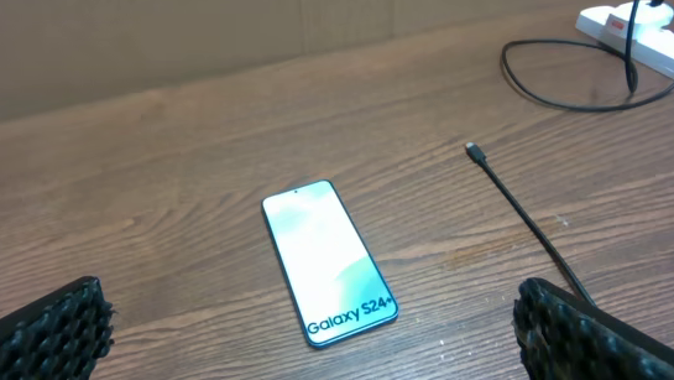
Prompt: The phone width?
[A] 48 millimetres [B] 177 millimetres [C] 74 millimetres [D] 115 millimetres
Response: [C]

